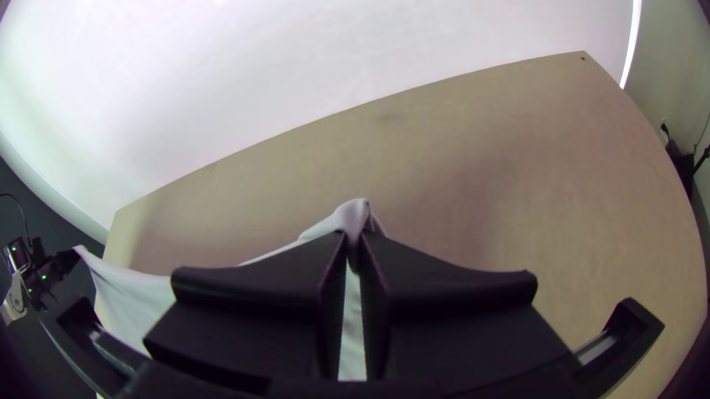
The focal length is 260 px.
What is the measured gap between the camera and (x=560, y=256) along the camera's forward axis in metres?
0.133

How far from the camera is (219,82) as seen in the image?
0.976ft

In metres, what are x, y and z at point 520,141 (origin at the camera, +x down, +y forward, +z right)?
(-0.025, 0.198, 0.154)

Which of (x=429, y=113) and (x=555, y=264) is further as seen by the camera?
(x=429, y=113)

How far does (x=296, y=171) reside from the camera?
0.944 ft

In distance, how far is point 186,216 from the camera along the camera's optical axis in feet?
1.106

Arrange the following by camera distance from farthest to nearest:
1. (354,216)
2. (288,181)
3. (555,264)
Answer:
(288,181)
(555,264)
(354,216)

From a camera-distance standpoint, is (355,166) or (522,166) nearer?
(522,166)

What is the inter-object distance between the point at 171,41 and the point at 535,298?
0.460 metres

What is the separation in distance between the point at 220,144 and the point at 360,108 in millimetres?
244

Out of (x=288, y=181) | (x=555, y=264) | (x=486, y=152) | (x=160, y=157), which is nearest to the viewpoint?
(x=555, y=264)

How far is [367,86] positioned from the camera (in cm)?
31.8

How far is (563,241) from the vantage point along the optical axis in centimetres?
13.8

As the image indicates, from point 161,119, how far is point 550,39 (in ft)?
2.037

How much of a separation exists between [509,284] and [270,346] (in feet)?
0.140

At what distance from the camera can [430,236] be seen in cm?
18.9

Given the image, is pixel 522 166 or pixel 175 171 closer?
pixel 522 166

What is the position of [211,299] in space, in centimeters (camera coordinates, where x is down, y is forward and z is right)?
(2.4, 3.6, -2.6)

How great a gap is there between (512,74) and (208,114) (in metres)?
0.419

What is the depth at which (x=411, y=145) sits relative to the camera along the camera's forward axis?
0.245 m

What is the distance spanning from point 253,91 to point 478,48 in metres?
0.305

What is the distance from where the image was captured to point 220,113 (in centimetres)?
33.6

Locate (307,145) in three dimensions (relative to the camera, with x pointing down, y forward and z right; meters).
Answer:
(-0.028, 0.307, -0.057)
